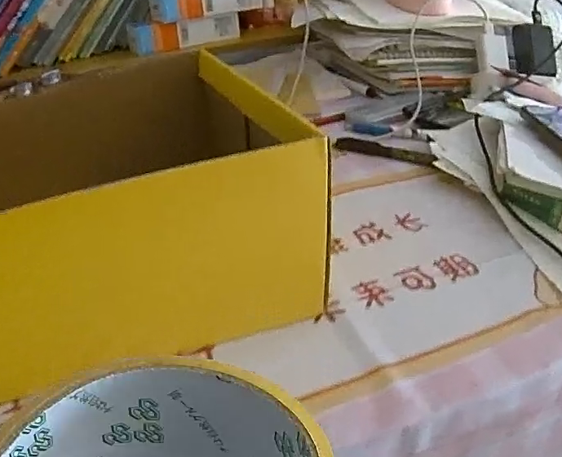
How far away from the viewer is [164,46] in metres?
0.787

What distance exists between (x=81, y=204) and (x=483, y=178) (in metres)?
0.356

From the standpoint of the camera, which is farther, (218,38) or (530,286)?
(218,38)

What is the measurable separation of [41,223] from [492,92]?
0.527 m

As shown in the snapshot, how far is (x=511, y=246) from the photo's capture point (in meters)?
0.449

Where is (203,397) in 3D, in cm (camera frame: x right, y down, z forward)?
(-1.8, 4.1, 14.2)

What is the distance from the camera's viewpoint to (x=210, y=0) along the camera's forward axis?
78.1cm

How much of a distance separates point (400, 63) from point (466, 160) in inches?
8.21

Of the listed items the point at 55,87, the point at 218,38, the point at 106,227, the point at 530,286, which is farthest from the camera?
the point at 218,38

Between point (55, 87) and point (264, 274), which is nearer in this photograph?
point (264, 274)

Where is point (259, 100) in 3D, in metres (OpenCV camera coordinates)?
(-0.011, -0.082, 0.386)

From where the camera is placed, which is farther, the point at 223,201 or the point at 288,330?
the point at 288,330

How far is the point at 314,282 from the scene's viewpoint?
0.361m

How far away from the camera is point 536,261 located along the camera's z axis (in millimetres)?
431

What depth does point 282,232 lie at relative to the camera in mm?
334

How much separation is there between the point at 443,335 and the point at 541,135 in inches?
10.26

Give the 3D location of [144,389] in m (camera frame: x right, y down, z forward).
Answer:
(-0.032, 0.038, 0.140)

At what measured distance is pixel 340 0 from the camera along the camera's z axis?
0.788 m

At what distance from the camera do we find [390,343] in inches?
14.08

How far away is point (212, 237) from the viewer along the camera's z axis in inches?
12.44

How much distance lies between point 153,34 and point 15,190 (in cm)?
38.8

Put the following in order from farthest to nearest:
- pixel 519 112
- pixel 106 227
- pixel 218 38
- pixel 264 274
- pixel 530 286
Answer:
pixel 218 38
pixel 519 112
pixel 530 286
pixel 264 274
pixel 106 227

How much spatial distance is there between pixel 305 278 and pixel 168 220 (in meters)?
0.096
